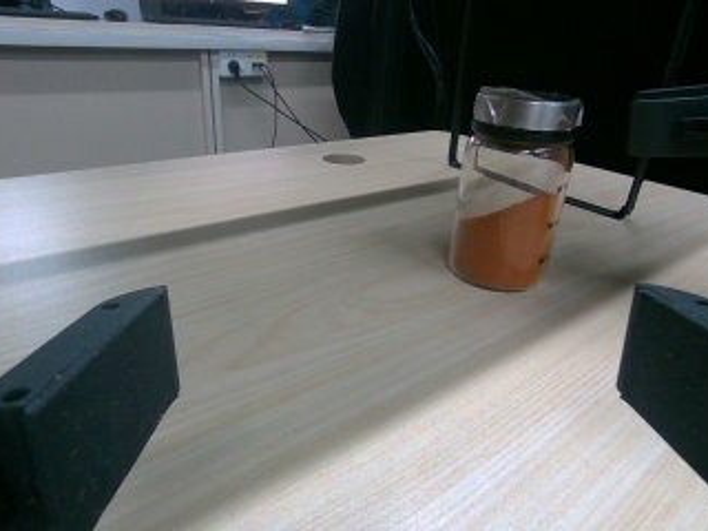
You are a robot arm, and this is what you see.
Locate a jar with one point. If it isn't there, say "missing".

(512, 189)

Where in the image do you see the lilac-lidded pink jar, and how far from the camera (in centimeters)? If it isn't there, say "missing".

missing

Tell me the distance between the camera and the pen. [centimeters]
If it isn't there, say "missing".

missing

